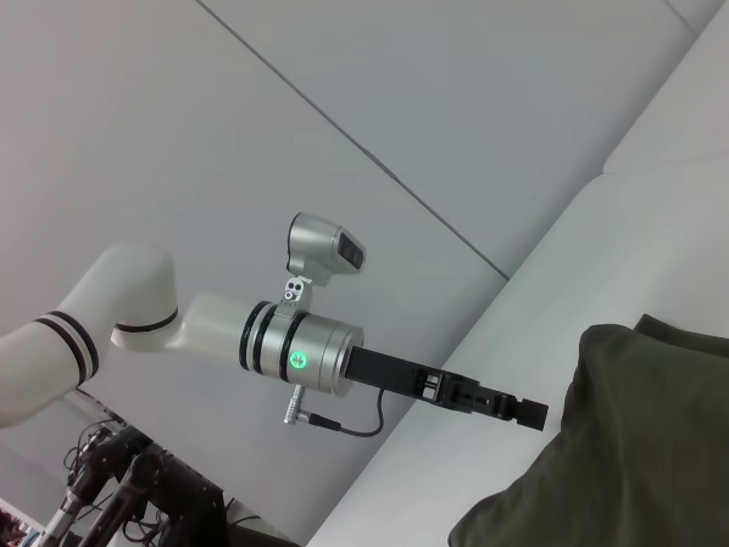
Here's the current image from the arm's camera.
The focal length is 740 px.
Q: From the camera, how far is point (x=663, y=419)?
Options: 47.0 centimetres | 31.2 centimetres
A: 47.0 centimetres
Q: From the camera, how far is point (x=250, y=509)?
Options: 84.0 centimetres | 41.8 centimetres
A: 84.0 centimetres
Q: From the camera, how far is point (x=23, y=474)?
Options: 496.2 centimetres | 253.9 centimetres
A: 253.9 centimetres
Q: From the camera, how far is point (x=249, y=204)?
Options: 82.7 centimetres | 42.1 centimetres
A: 82.7 centimetres
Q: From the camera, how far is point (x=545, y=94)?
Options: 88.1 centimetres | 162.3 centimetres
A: 88.1 centimetres
